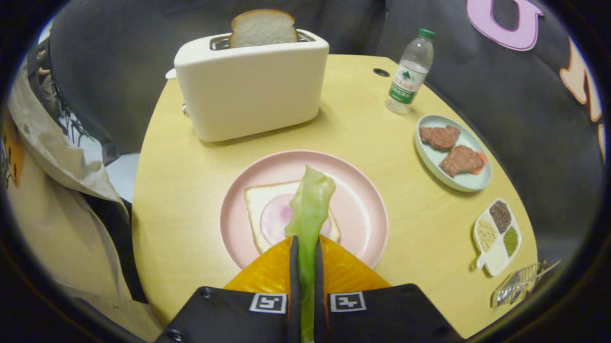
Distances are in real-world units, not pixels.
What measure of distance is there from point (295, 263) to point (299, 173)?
0.603ft

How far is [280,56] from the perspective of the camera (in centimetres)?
20.8

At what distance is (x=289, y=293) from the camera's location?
78mm

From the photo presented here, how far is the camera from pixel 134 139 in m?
0.86

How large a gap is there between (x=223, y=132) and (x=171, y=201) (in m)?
0.14

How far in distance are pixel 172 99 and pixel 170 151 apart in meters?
0.18

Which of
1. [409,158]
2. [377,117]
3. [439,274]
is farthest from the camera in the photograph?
[377,117]

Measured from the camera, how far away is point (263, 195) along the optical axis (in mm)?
240

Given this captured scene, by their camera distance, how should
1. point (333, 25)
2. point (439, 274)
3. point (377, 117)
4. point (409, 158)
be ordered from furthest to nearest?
point (333, 25)
point (377, 117)
point (409, 158)
point (439, 274)

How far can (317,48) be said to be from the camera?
8.59 inches

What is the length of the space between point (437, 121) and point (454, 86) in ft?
0.90

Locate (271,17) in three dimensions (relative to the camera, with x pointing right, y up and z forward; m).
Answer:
(-0.047, 0.233, 0.195)

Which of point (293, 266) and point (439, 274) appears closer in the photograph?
point (293, 266)

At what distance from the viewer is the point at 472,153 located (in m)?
0.32

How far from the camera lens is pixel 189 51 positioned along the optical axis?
0.601 feet

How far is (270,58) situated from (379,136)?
0.813ft

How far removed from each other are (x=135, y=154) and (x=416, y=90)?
157.0 centimetres

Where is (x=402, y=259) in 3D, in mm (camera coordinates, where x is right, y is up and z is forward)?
(131, -141, 236)

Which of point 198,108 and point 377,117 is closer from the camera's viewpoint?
point 198,108

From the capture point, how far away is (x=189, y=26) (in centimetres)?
45.0

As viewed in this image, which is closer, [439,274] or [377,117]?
[439,274]

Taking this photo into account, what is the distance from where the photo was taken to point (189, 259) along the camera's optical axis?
0.684ft

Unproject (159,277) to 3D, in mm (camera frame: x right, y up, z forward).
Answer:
(-192, -167, 183)
